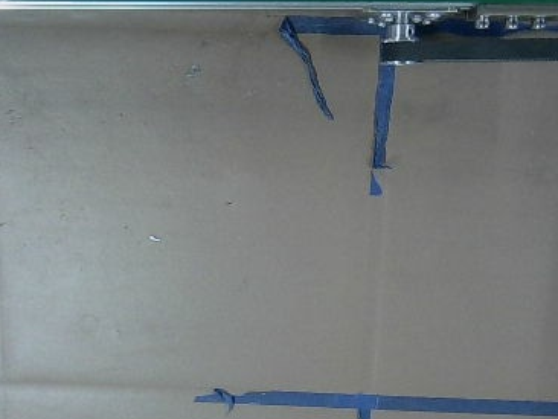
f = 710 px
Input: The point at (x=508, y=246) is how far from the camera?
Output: 452 mm
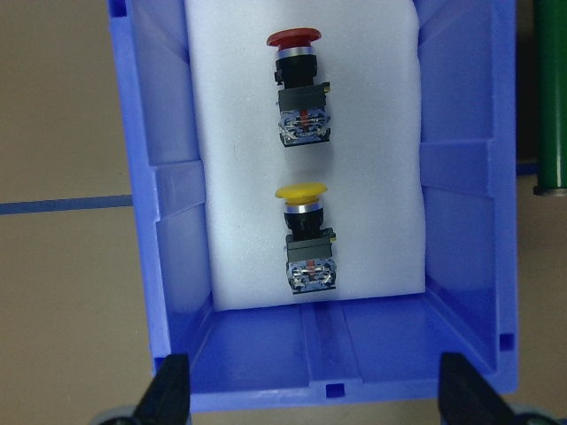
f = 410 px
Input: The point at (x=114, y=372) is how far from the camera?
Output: 379 mm
